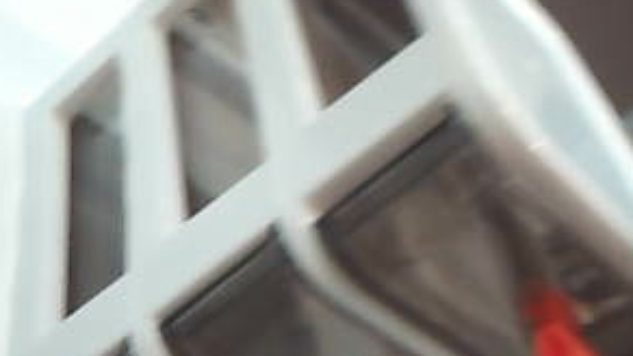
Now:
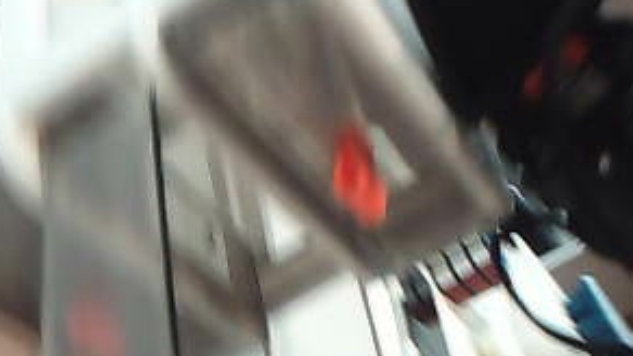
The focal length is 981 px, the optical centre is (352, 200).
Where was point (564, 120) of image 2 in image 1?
moved
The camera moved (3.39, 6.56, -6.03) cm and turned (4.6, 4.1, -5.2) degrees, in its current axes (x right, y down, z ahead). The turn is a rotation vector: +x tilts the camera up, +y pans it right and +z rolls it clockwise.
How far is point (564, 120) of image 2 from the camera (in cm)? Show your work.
In image 1: it moved, so can't triangulate
Estimated depth ≈ 28.7 cm
